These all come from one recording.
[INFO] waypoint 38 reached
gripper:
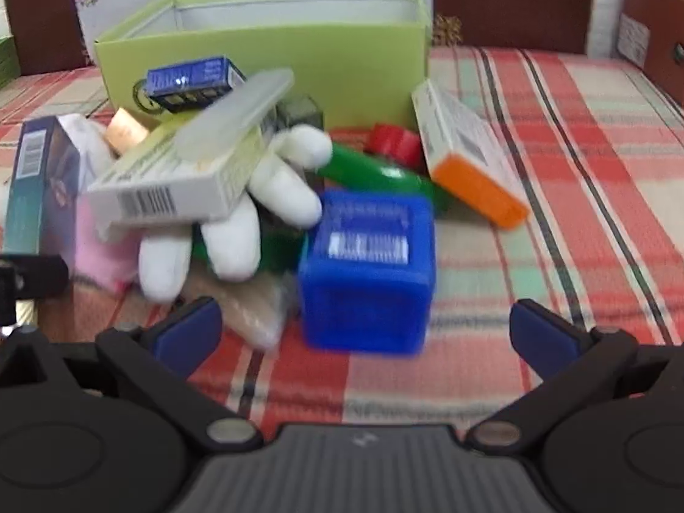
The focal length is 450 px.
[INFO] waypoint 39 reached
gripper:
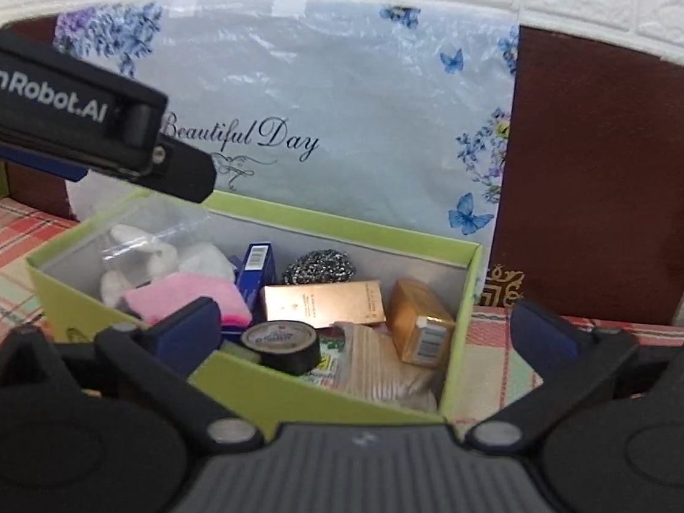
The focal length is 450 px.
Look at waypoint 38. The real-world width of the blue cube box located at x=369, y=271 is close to 2.0 in.
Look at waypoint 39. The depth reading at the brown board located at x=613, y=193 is 13.3 in.
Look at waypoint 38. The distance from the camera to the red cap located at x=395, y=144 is 11.1 in.
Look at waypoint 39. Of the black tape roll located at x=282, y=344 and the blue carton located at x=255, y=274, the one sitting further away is the blue carton.
